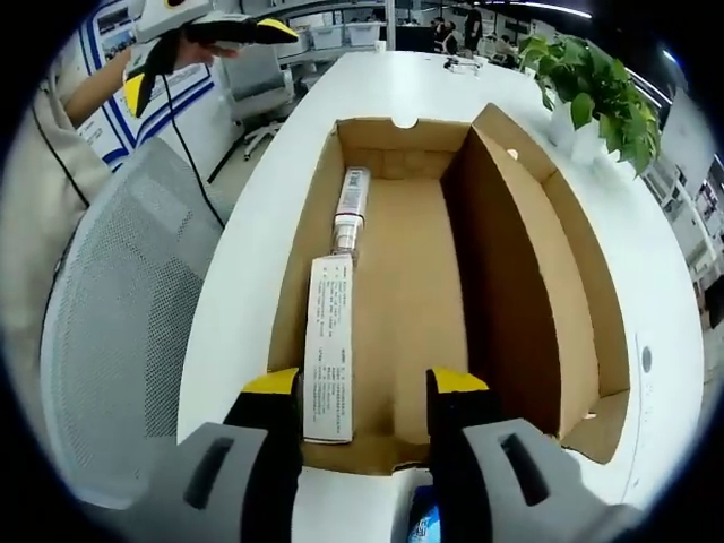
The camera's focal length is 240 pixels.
Which one is closer up, the surface at [270, 136] or the surface at [350, 146]? Answer in JSON. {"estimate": "surface at [350, 146]"}
Need to know the nearer one: the surface at [422, 235] or the surface at [338, 345]. Answer in JSON. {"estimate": "surface at [338, 345]"}
Can you tell how far the surface at [376, 191] is from the camera? In cm, please. Answer in JSON. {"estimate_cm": 28}
Quick one: depth of the surface at [220, 241]? In cm, please. Answer in JSON. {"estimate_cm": 26}
Please tell me the depth of the surface at [201, 257] as seen from the camera. In cm, please. Answer in JSON. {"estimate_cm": 26}
Based on this photo, what's the distance between the surface at [201, 257] and the surface at [270, 136]? In cm, please. Answer in JSON. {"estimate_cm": 209}
